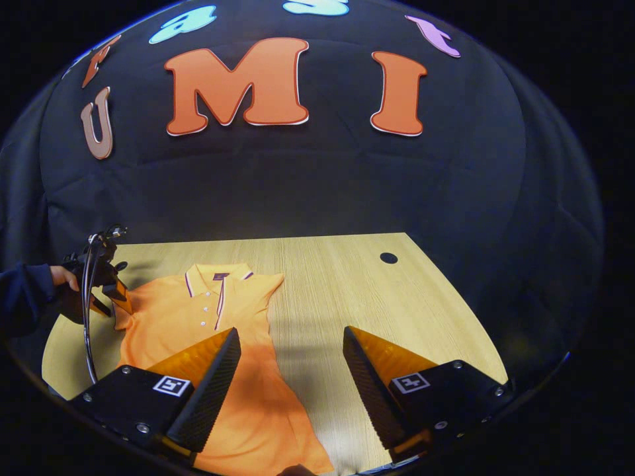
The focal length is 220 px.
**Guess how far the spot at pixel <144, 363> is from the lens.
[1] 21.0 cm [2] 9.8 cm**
1

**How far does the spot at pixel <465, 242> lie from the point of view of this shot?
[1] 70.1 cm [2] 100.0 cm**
1

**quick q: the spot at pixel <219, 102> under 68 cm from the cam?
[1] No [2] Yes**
2

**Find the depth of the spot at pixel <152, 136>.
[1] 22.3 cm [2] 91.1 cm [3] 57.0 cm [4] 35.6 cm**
4

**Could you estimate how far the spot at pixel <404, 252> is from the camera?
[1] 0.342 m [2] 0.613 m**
2

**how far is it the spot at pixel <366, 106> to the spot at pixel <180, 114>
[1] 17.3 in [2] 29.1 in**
1

